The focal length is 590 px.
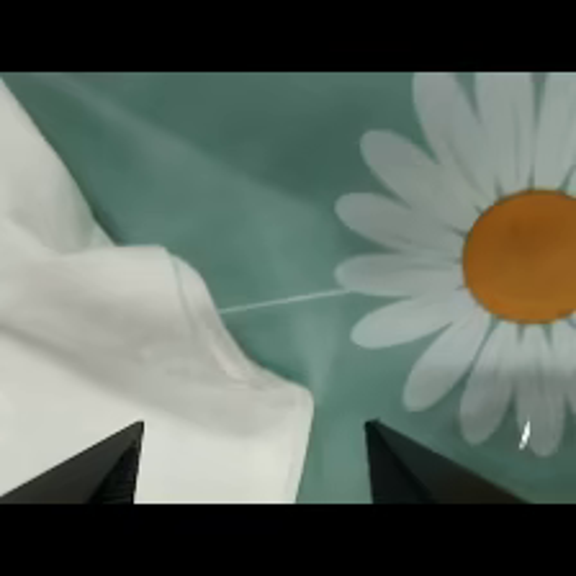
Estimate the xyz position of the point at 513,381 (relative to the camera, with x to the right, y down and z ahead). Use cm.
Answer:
(9.0, 2.1, 20.2)

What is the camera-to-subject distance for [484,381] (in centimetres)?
20.6

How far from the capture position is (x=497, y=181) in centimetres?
18.1

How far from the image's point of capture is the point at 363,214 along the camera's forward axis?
20.2cm

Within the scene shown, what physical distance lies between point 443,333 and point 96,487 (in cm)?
12.6

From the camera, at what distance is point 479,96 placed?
0.175 m

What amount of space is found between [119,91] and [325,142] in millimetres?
84

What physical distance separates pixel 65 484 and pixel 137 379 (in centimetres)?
12.2

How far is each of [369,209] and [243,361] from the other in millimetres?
83

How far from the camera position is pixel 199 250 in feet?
0.770

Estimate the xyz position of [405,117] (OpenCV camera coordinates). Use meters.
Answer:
(0.049, -0.064, 0.185)

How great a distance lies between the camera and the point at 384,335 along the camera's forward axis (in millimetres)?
215

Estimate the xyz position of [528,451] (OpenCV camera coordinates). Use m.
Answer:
(0.098, 0.046, 0.208)

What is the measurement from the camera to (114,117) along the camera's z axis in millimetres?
230

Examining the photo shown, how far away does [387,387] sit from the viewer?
0.223m

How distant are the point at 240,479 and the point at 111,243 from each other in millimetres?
117

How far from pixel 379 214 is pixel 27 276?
15.7 centimetres

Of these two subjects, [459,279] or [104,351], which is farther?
[104,351]

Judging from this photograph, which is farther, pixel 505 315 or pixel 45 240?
pixel 45 240

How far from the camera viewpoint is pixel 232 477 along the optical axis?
10.22 inches
